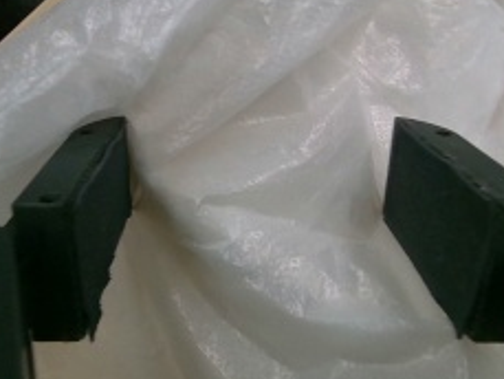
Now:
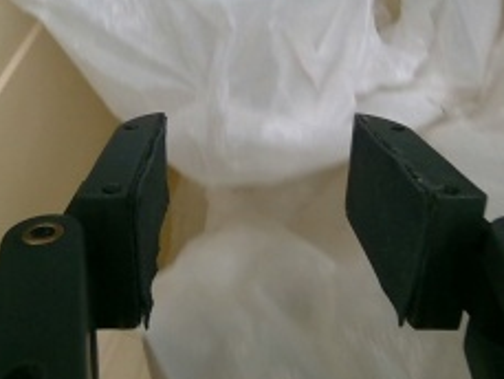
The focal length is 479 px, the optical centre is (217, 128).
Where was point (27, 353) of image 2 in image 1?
on the gripper
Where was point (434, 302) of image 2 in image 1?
on the gripper
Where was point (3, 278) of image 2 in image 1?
on the gripper
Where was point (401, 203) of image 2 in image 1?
on the gripper
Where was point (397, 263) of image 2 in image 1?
on the gripper
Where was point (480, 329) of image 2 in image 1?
on the gripper
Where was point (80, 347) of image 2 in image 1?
on the gripper
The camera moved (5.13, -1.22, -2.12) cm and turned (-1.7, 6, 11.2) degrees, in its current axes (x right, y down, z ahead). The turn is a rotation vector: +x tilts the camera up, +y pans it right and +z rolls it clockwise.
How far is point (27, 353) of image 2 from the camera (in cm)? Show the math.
Same point in image 1: it moves with the camera, so can't triangulate
Depth by eye ≈ 4.9 cm
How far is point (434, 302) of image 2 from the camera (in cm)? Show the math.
Same point in image 1: it moves with the camera, so can't triangulate
Depth by eye ≈ 7.8 cm
